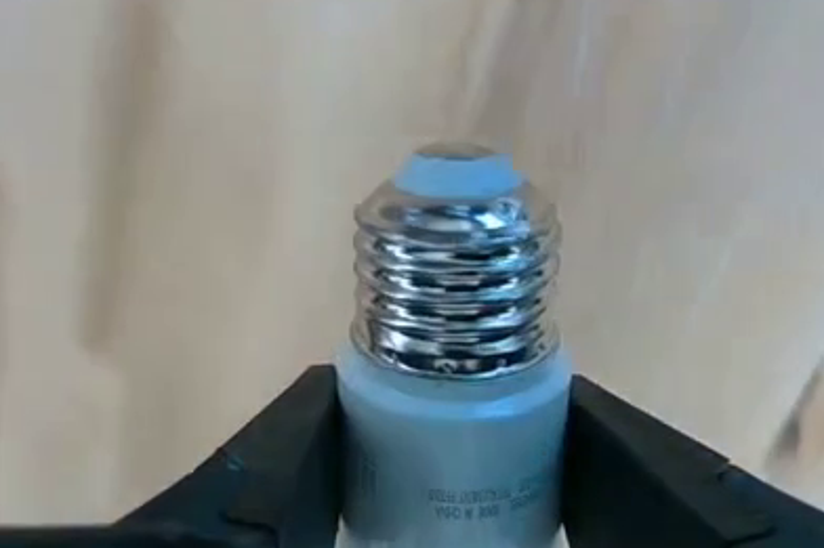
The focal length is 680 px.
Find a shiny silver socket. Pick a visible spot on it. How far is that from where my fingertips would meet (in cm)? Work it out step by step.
Where the fingertips would meet: at (430, 404), depth: about 11.0 cm
Shiny silver socket: at (457, 255), depth: about 8.0 cm
Ahead = object depth - fingertip depth = 8.0 - 11.0 = -3.0 cm
Right of the fingertips: about 0.0 cm
Down from the fingertips: about -2.3 cm
Distance = sqrt(ahead^2 + right^2 + down^2) = sqrt((-3.0)^2 + 0.0^2 + (-2.3)^2) = 3.8 cm
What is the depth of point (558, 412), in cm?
8.5
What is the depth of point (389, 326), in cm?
8.5
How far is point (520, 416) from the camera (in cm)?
8.1
